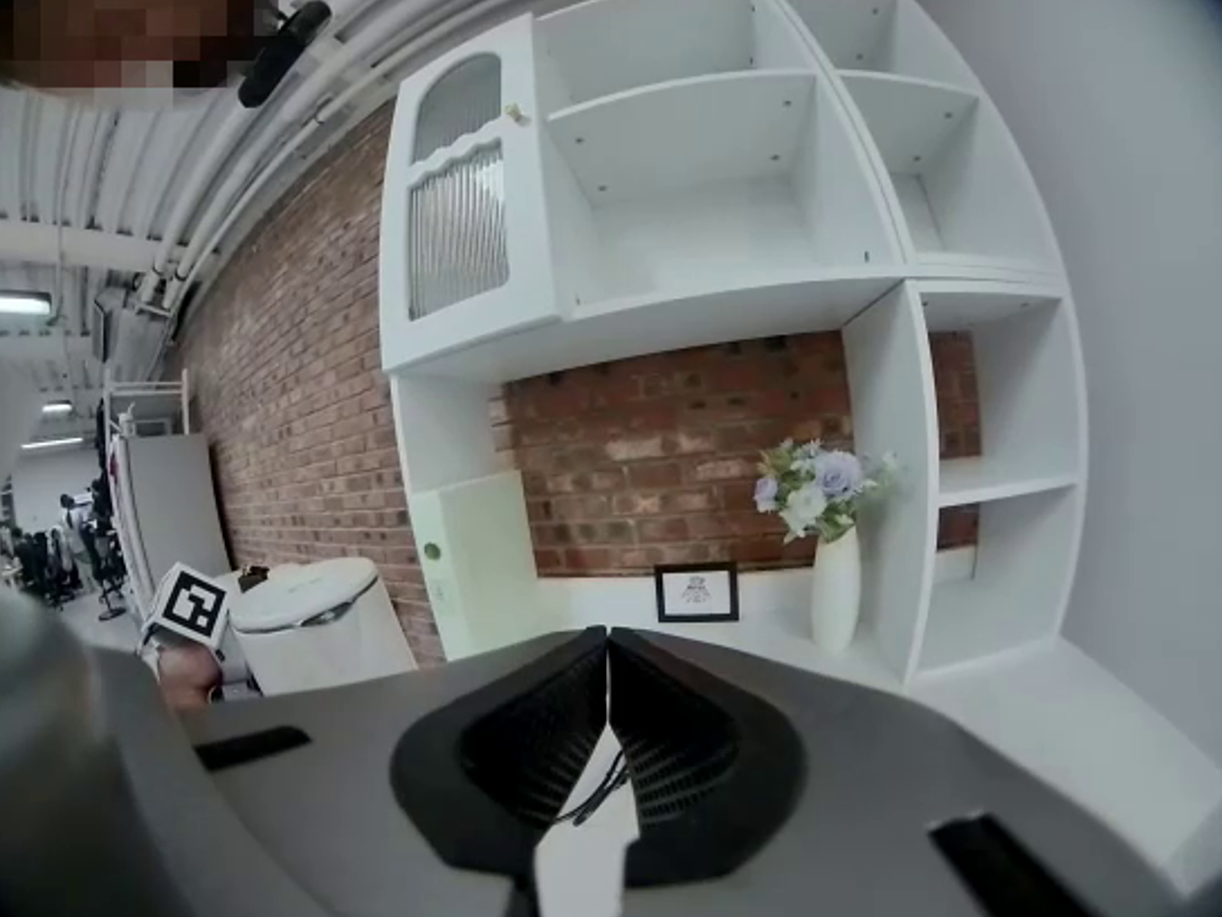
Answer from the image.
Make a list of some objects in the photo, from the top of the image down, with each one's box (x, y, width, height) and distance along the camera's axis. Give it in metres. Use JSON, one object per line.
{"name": "white cabinet", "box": [409, 472, 139, 187], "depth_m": 0.518}
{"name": "white flower vase", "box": [811, 528, 49, 126], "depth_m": 0.442}

